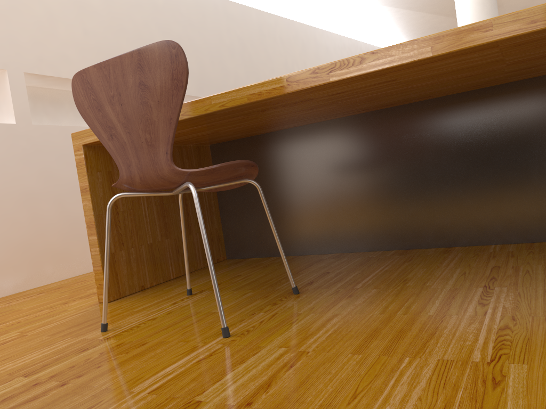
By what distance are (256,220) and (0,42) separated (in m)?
1.48

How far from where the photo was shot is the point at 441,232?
178cm

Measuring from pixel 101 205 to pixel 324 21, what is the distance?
17.5 feet

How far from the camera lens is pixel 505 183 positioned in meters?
1.65

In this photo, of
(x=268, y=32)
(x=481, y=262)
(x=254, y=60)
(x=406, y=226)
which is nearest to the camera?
(x=481, y=262)

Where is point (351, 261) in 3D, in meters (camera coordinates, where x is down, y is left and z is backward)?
(0.21, -0.30, -1.78)

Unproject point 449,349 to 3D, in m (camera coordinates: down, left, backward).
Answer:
(0.25, -0.31, -0.83)

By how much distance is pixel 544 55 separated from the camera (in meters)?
1.21

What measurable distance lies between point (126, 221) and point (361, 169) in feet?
3.07

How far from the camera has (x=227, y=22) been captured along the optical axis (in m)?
3.98

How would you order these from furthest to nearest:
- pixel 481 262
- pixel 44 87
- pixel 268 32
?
pixel 268 32
pixel 44 87
pixel 481 262

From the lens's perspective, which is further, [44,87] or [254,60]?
[254,60]

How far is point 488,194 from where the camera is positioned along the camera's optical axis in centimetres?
168

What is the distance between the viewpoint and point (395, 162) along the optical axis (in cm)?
183

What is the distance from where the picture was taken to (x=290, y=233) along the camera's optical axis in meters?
2.09

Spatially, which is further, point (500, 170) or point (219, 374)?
point (500, 170)

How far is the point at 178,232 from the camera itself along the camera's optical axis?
2.01 metres

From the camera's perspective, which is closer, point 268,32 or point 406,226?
point 406,226

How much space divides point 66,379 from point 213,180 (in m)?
0.56

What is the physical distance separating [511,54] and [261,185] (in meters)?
1.21

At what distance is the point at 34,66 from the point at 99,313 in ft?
4.96

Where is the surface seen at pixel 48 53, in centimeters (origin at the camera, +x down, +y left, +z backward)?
(-79, 117, -246)

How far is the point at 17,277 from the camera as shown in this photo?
7.21ft
